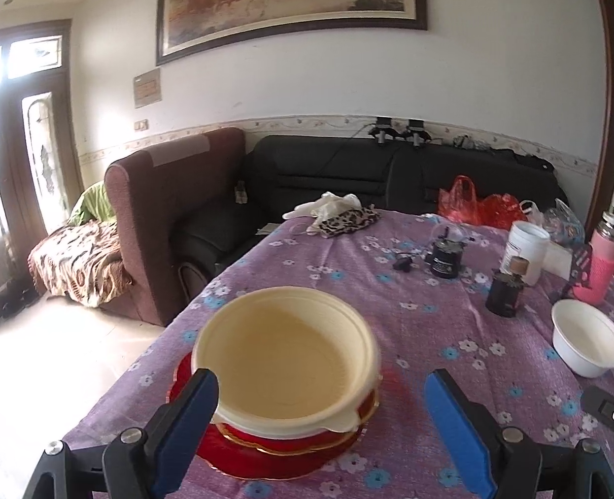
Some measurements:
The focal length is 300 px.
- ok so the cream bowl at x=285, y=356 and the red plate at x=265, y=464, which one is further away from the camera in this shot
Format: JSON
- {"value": "cream bowl"}
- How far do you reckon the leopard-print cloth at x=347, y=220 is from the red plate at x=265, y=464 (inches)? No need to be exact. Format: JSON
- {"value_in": 22}
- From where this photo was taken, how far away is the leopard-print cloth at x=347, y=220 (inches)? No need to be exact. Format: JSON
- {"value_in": 27}
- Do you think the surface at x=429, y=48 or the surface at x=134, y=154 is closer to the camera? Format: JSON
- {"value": "surface at x=134, y=154"}
